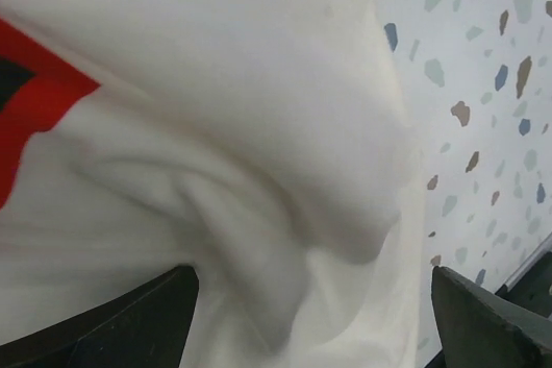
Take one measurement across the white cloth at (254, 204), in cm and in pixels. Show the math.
Physical size ≈ 18.4 cm
Edge pixels: (4, 204), (423, 204)
Apparent size = 423 − 4 = 419 px
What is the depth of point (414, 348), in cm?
26.3
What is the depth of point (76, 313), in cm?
13.3
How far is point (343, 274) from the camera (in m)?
0.200
